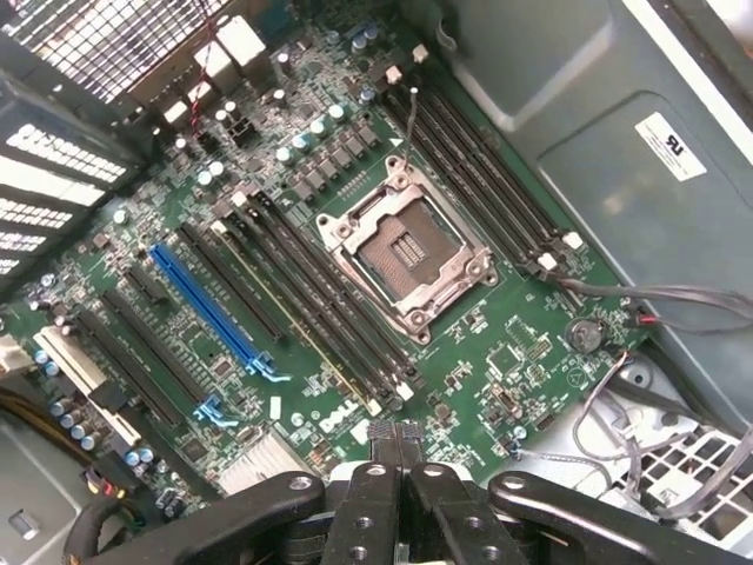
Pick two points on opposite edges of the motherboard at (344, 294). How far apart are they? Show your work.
True size ≈ 30.7 cm
Edge pixels: (141, 479), (509, 147)
Size in the image = √((509 − 141)² + (479 − 147)²) = 496 px
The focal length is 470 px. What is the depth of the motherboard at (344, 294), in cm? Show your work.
Distance = focal length × true size / size in the image = 470 × 30.7 / 496 = 29.1 cm
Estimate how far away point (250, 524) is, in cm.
8.6
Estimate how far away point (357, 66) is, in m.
0.28
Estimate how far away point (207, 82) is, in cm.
26.6
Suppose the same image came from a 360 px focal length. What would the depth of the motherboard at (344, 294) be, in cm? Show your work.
Distance = focal length × true size / size in the image = 360 × 30.7 / 496 = 22.3 cm
